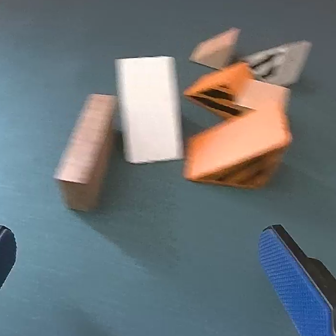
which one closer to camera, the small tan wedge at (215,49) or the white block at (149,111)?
white block
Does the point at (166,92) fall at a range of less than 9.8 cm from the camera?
Nope
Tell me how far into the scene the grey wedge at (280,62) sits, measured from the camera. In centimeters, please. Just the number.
19.7
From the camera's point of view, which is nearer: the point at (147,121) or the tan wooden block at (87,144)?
tan wooden block at (87,144)
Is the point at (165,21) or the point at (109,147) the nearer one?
point at (109,147)
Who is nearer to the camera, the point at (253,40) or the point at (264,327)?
point at (264,327)
